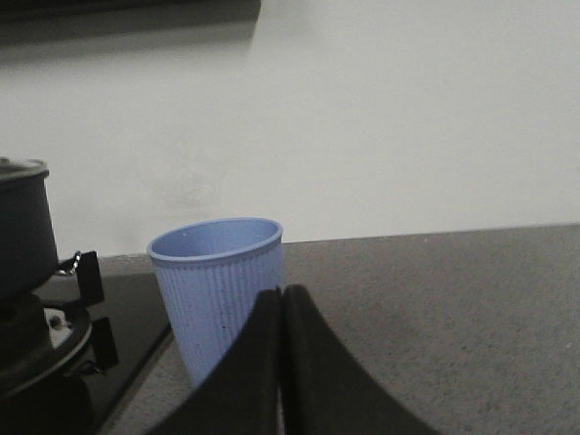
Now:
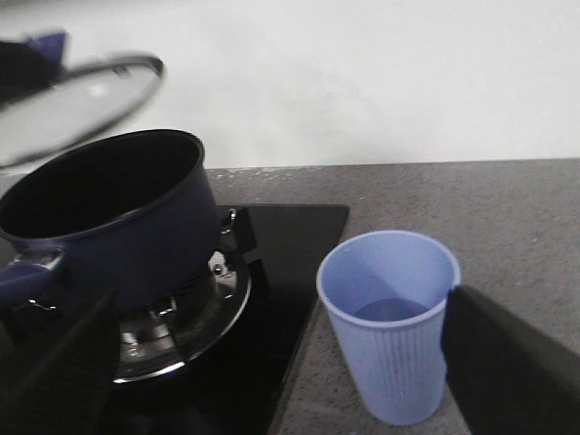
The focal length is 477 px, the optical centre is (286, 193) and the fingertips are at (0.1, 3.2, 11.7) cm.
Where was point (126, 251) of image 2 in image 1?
out of view
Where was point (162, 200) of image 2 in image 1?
out of view
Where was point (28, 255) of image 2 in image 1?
out of view
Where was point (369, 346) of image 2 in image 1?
[195, 293]
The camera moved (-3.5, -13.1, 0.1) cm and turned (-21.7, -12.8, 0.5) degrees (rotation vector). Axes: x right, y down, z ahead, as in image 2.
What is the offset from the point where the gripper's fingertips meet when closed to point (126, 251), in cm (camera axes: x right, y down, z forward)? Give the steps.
In image 1: out of view, so can't triangulate
Depth ≈ 33.2 cm
Right of the camera ≈ -11.0 cm
Down from the camera ≈ 4.1 cm
Offset = (right, down, depth) - fingertips = (-11.0, 4.1, 33.2) - (0.1, 3.2, 11.7) = (-11.1, 0.9, 21.5) cm
If I closed now, would that point be between the fingertips? no
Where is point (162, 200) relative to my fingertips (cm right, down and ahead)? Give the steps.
In image 1: out of view, so can't triangulate
Depth ≈ 33.4 cm
Right of the camera = (x - centre x) · depth / focal length = (162 - 286) · 33.4 / 477 = -8.7 cm
Down from the camera = (y - centre y) · depth / focal length = (200 - 193) · 33.4 / 477 = 0.5 cm
Offset = (right, down, depth) - fingertips = (-8.7, 0.5, 33.4) - (0.1, 3.2, 11.7) = (-8.8, -2.7, 21.7) cm
If I closed now, would that point be between the fingertips? no
